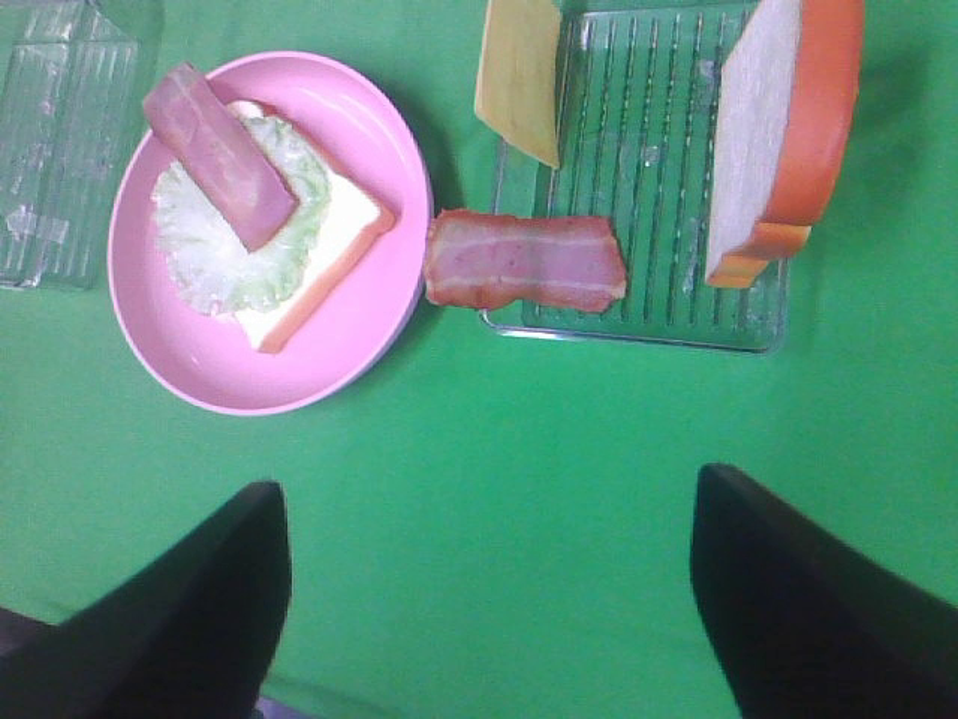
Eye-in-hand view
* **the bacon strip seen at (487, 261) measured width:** 0.040 m
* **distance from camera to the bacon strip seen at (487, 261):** 0.343 m
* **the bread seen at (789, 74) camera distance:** 0.239 m
